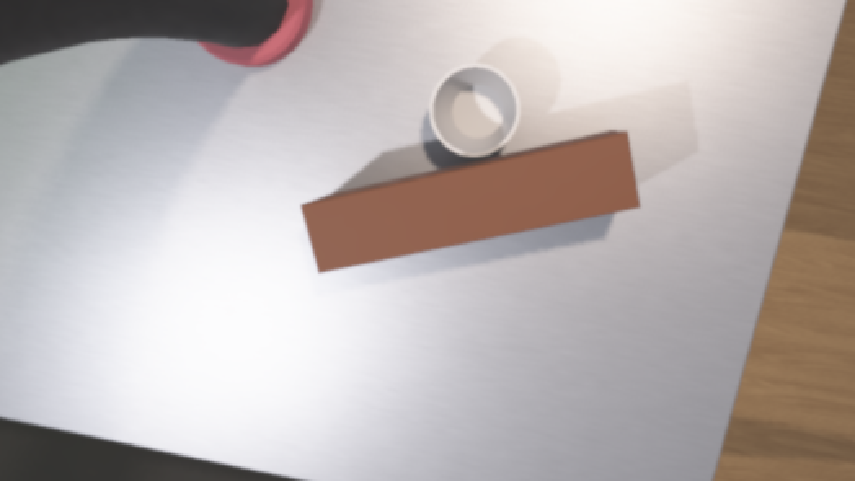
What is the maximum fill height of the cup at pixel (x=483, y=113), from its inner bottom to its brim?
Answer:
~4 centimeters
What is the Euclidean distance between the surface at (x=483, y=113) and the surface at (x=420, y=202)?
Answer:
~10 centimeters
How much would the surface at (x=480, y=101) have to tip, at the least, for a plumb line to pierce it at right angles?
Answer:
~0 deg
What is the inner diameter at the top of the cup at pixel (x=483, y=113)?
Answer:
~5 centimeters
